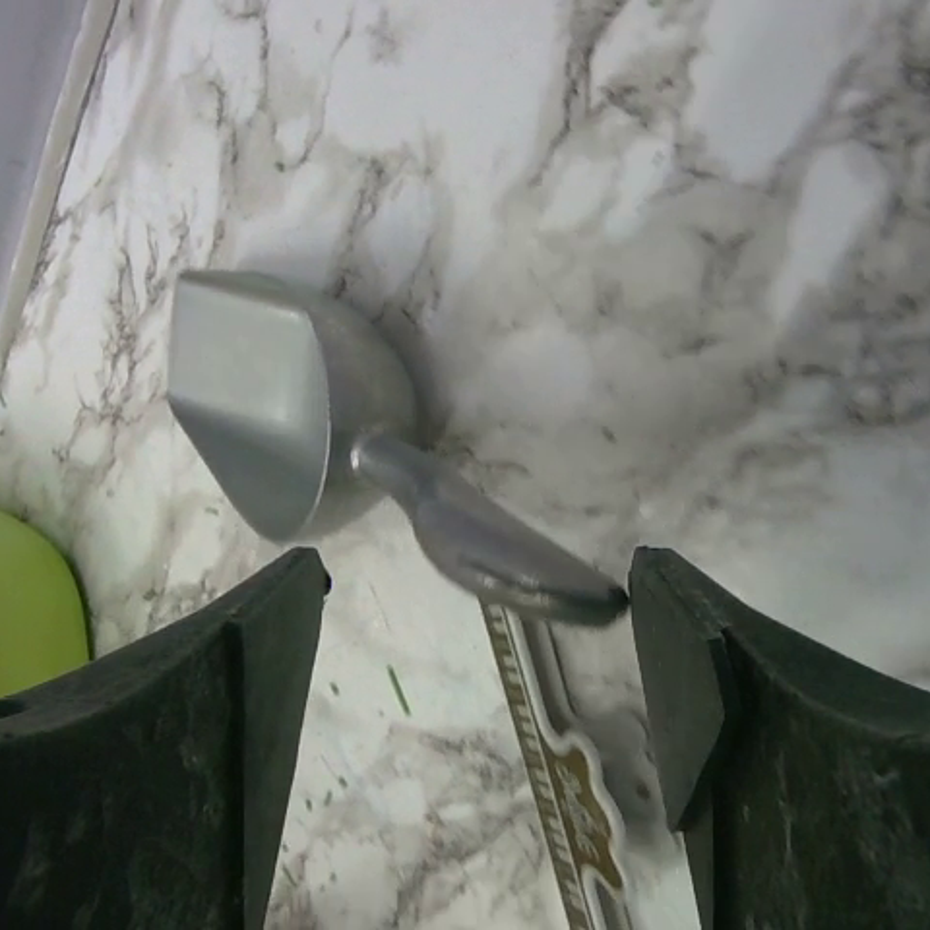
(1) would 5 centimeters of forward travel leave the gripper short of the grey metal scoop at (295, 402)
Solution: Yes
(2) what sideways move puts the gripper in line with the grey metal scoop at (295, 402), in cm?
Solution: left by 5.6
